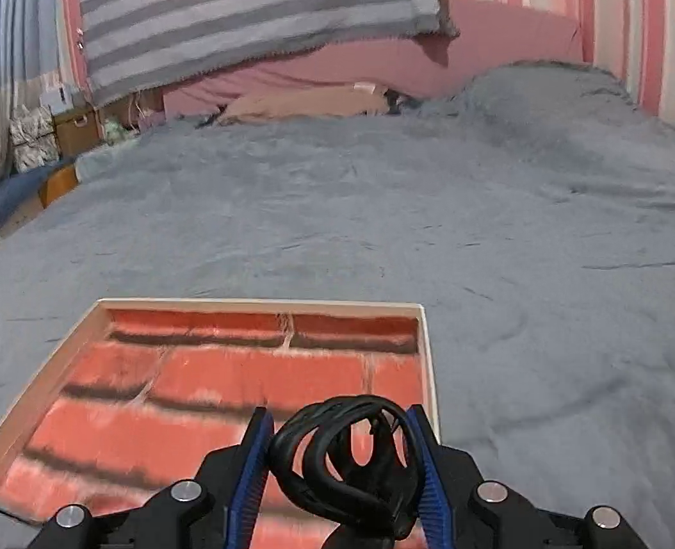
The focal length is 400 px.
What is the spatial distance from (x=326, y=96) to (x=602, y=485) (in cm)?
160.7

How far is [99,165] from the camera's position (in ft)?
5.34

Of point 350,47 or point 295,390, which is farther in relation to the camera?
point 350,47

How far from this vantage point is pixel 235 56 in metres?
1.54

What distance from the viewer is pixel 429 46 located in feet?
4.91

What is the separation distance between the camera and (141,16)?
141.7 cm

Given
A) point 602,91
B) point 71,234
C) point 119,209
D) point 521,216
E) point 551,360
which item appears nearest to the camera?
point 551,360

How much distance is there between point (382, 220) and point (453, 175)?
0.27 metres

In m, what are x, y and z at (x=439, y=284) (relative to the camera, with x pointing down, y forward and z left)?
(0.009, 0.421, -0.111)

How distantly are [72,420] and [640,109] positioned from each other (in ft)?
5.48

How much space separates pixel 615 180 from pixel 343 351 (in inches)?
22.17

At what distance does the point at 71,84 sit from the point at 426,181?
82.97 inches

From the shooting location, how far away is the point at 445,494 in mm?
72

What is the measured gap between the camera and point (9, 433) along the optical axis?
0.22m

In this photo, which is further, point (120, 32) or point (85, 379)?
point (120, 32)

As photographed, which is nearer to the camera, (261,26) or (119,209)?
(119,209)

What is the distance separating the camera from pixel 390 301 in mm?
398

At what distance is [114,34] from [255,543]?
2134 millimetres

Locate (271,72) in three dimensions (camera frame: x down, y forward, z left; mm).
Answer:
(-908, 1591, 289)

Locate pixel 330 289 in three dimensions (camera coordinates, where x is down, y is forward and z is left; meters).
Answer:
(0.015, 0.418, 0.007)

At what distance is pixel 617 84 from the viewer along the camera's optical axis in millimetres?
1142

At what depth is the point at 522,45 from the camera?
4.709 feet

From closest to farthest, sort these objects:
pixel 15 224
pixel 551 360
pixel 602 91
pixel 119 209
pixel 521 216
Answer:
pixel 551 360 < pixel 521 216 < pixel 119 209 < pixel 602 91 < pixel 15 224
